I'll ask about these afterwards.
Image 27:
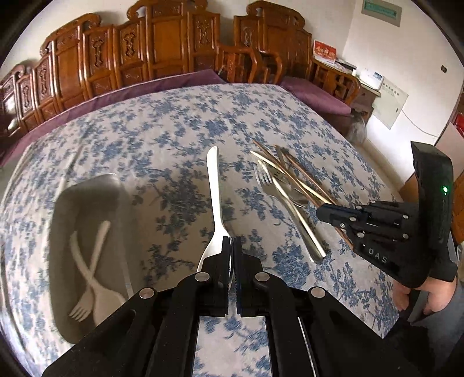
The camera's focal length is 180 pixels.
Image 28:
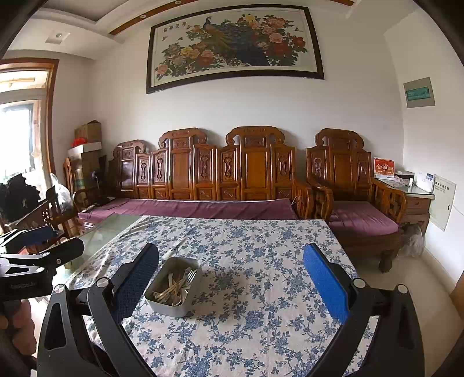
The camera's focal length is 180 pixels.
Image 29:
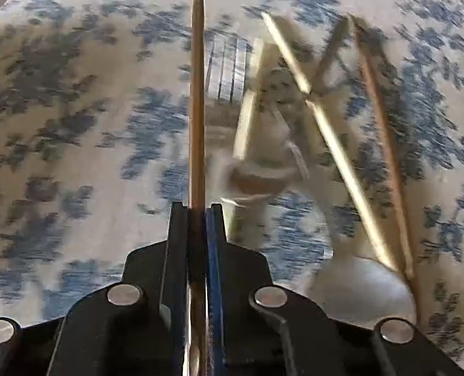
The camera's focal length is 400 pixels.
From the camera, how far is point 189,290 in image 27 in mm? 68 mm.
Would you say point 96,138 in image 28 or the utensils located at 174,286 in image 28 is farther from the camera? Point 96,138 in image 28.
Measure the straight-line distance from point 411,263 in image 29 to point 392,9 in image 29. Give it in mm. 179 mm.
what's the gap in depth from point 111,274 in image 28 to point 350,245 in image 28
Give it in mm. 384 mm.
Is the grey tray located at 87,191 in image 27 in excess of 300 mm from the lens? Nope.
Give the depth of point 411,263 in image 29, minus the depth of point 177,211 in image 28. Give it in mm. -1224 mm.
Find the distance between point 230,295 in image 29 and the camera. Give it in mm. 87 mm.
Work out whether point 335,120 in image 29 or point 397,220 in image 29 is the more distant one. Point 335,120 in image 29.
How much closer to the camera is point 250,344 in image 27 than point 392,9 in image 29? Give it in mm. 97 mm.
